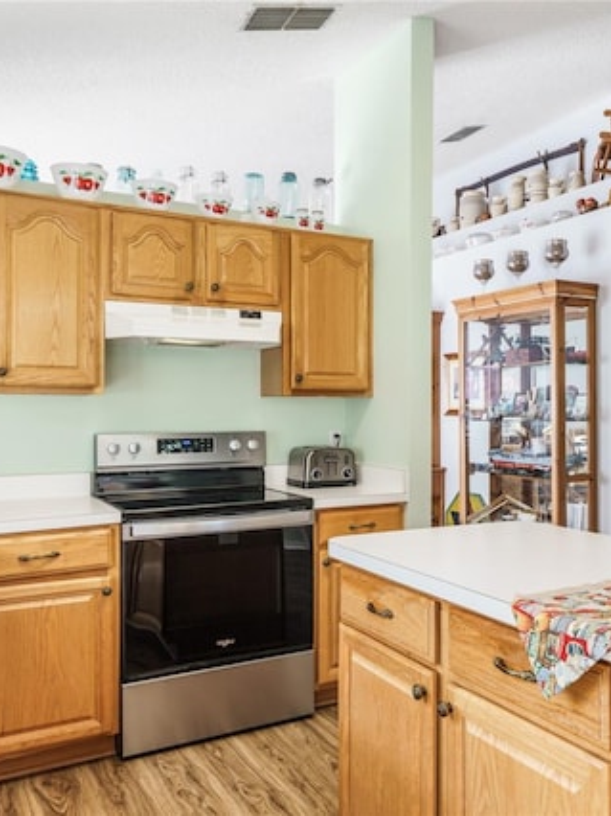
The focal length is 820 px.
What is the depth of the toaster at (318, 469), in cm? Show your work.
Edges: (287, 468), (358, 465)
True size: about 32.9 cm
Apparent size = sqrt((358 - 287)^2 + (468 - 465)^2) = 71 px
Depth = focal length * true size / apparent size = 820 * 32.9 / 71 = 380.0 cm
